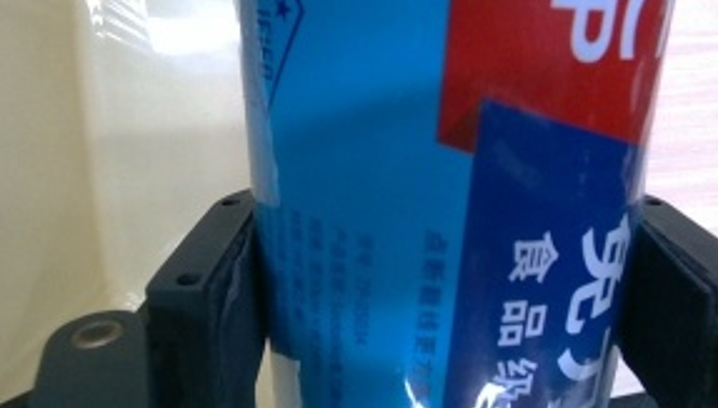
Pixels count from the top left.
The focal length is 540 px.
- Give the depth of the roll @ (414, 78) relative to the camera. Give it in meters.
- About 0.059 meters.
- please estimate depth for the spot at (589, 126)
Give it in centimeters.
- About 6.1 centimeters.
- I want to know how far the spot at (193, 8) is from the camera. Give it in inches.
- About 10.7 inches.
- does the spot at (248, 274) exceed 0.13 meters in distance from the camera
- No.
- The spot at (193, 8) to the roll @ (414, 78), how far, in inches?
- About 9.6 inches.
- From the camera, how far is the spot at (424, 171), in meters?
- About 0.062 meters.
